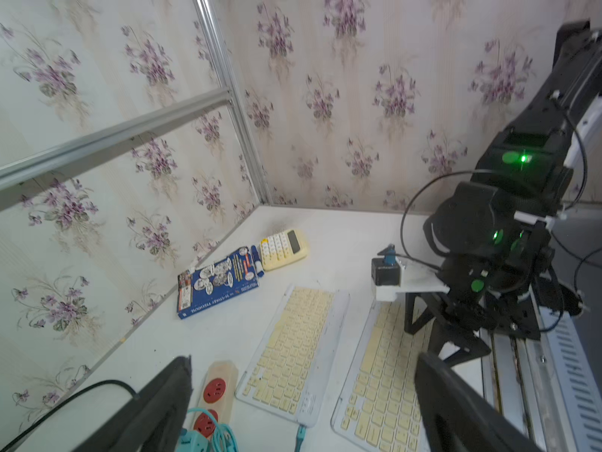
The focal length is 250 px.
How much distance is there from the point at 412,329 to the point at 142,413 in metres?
0.413

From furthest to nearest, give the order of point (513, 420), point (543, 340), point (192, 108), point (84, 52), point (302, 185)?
point (302, 185)
point (192, 108)
point (84, 52)
point (543, 340)
point (513, 420)

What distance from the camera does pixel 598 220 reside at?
55.7 cm

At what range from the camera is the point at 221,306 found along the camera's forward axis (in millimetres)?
615

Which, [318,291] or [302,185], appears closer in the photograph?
[318,291]

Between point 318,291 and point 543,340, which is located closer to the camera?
point 543,340

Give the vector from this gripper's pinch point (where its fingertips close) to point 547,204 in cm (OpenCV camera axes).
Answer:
(26.5, -7.1, 17.1)

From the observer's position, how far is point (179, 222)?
777 millimetres

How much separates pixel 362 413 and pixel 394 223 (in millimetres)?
466

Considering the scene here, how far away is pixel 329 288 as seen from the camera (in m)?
0.581

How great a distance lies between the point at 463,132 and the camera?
0.648 metres

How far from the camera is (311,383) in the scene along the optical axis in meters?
0.428

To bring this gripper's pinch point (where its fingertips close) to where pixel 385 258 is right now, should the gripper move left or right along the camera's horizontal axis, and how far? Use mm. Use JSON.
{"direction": "right", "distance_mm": 112}

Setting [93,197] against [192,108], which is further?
[192,108]

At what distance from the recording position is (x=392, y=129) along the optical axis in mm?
723

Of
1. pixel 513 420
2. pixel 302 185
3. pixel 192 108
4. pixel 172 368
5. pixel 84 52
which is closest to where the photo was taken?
pixel 172 368

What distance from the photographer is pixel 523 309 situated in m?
0.426

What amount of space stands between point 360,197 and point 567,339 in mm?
597

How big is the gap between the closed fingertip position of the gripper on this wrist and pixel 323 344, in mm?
414

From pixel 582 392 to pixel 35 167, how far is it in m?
0.926

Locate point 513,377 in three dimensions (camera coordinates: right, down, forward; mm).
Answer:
(316, 211, 370)

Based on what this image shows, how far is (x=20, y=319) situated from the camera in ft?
1.653

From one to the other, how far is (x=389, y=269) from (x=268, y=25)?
749mm

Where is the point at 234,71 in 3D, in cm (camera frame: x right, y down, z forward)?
(-22.0, -48.6, 84.8)

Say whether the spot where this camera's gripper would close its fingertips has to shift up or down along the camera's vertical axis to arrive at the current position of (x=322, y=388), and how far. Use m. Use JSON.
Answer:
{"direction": "down", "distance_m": 0.200}

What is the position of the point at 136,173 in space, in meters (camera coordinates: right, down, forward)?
(-0.428, -0.130, 0.670)

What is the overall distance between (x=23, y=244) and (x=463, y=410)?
2.380 feet
